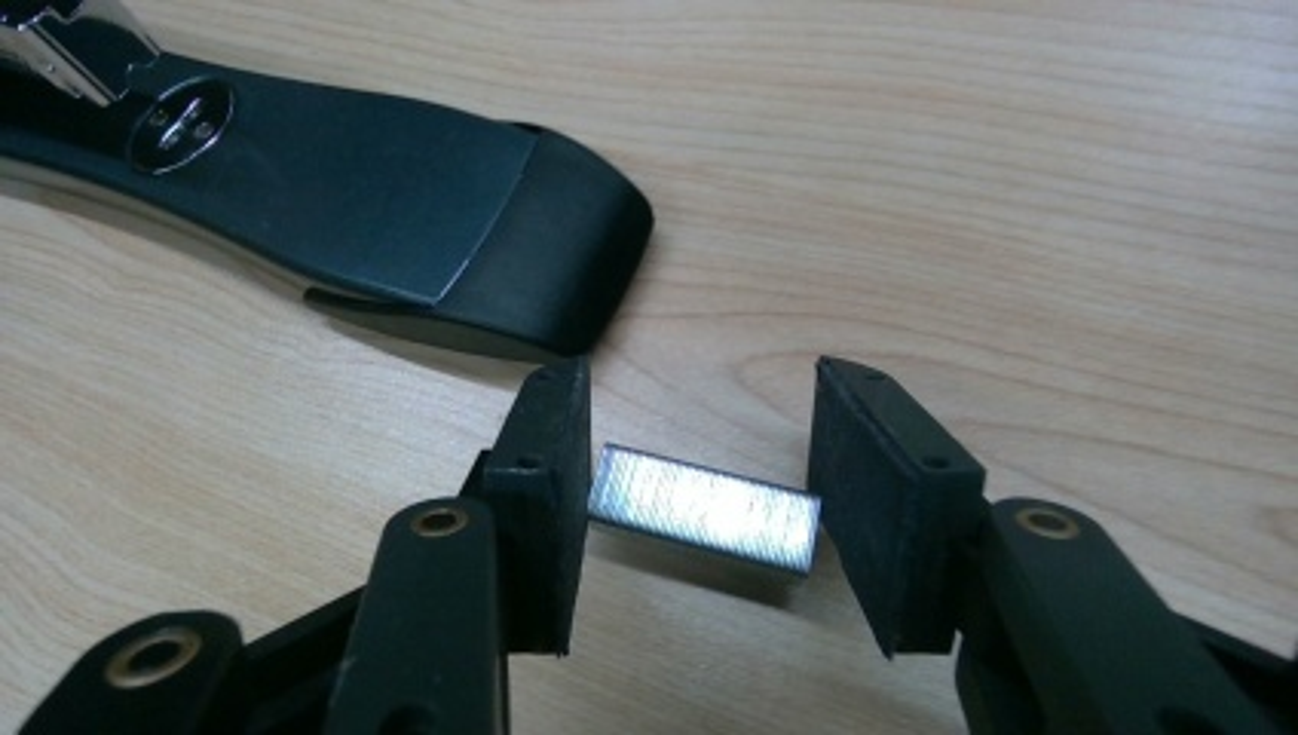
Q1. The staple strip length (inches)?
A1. 1.2

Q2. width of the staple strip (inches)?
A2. 0.4

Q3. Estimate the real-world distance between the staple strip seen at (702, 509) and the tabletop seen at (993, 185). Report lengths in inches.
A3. 3.9

